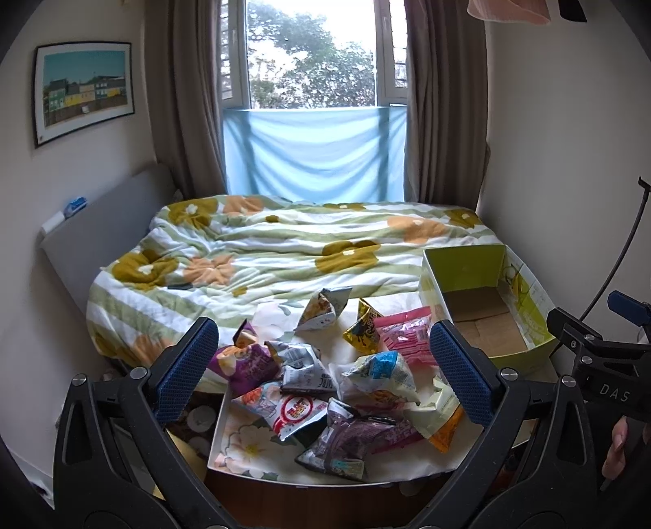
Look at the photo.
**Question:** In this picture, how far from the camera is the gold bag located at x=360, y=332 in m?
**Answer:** Maybe 0.482 m.

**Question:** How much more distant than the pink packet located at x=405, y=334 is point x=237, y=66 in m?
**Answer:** Just about 0.936 m.

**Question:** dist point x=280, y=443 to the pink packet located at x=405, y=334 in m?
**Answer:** I get 0.306 m.

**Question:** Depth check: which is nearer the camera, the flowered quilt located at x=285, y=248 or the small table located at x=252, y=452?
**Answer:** It looks like the small table is nearer.

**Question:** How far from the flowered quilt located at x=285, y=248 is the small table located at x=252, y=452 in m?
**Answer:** ~0.929 m

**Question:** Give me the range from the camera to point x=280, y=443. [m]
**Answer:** Somewhere near 0.327 m.

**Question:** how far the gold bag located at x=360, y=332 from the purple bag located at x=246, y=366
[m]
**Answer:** I get 0.231 m.

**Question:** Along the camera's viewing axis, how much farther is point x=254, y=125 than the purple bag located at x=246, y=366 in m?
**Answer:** Something like 1.123 m.

